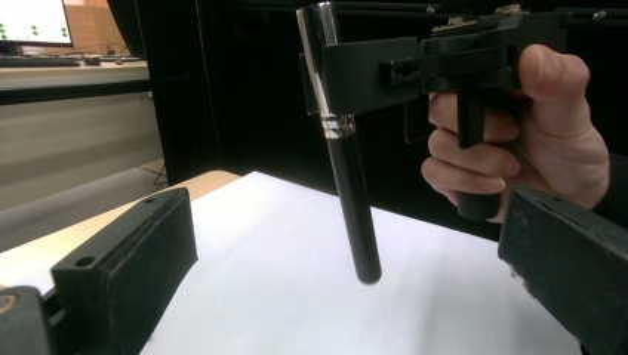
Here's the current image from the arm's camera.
The distance from the camera to the black handle at (342,147) is 0.124 meters.
Measured across, the black handle at (342,147) comes to 0.011 meters.
